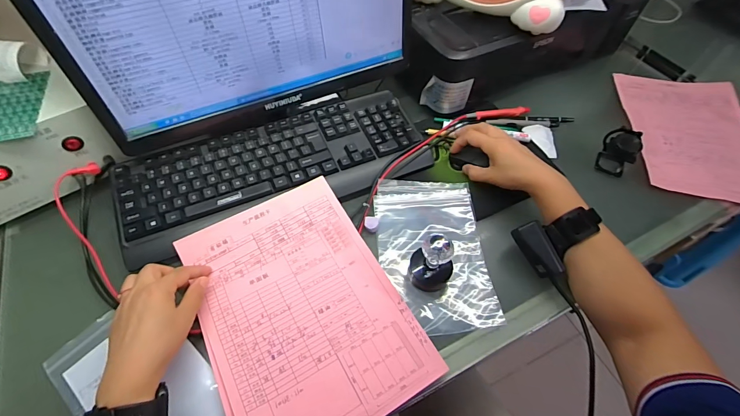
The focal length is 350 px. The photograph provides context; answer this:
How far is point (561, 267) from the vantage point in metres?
0.43

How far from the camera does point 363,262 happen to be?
44.7cm

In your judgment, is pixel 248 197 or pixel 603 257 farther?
pixel 248 197

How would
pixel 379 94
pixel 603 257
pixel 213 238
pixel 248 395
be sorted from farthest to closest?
pixel 379 94 → pixel 213 238 → pixel 603 257 → pixel 248 395

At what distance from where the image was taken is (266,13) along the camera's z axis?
0.43m

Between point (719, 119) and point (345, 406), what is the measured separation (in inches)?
32.89

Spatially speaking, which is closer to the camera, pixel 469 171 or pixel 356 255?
pixel 356 255

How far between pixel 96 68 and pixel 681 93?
0.96 meters

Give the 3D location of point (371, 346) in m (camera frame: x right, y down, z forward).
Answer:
(0.002, 0.155, 0.392)

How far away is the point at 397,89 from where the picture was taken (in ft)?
2.19

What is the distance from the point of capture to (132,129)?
1.467 ft

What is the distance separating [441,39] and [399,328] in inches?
17.01

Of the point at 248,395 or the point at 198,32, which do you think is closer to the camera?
the point at 248,395

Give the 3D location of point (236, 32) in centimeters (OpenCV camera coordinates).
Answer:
(-16.5, -21.6, 43.3)

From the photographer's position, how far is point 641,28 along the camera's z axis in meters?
0.95

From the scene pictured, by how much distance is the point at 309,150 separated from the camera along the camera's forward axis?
20.30 inches

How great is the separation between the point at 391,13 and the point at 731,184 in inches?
24.18

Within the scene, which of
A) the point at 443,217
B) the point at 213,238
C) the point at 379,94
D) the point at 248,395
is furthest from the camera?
the point at 379,94

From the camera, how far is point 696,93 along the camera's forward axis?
690mm

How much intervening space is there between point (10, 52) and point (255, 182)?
13.01 inches

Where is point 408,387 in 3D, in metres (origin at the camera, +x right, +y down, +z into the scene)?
(0.041, 0.189, 0.369)

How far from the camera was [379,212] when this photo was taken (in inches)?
19.66

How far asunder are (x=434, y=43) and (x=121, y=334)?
1.786 feet
